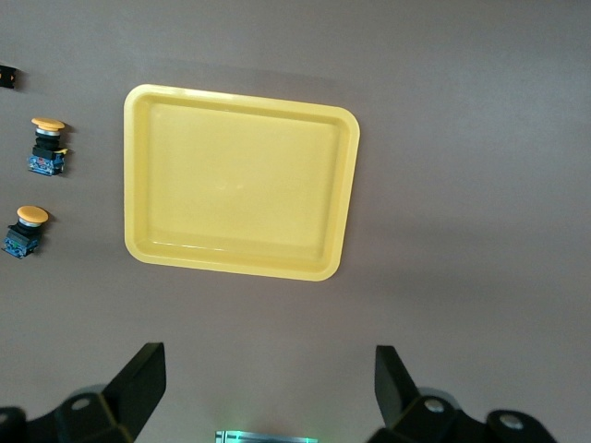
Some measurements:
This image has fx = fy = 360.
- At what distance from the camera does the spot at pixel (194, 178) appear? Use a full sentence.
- The distance between the lens and the spot at pixel (194, 178) is 550 mm.
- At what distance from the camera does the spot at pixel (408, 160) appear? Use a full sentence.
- The camera is separated from the spot at pixel (408, 160) by 543 mm.
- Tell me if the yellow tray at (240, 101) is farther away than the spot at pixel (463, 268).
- no
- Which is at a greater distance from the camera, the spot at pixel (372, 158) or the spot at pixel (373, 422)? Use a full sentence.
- Of the spot at pixel (372, 158) and the spot at pixel (373, 422), the more distant from the viewpoint is the spot at pixel (373, 422).
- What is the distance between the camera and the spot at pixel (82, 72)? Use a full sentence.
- From the lens, the spot at pixel (82, 72) is about 511 mm away.
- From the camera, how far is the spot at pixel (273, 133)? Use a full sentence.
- Looking through the camera, the spot at pixel (273, 133) is about 533 mm away.
